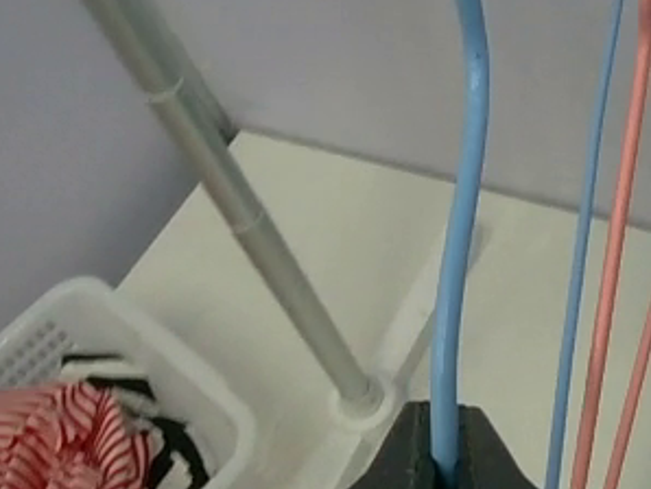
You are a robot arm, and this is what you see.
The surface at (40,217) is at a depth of 838 mm.
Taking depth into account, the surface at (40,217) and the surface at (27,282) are 62 mm apart.
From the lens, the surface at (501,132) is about 700 mm away.
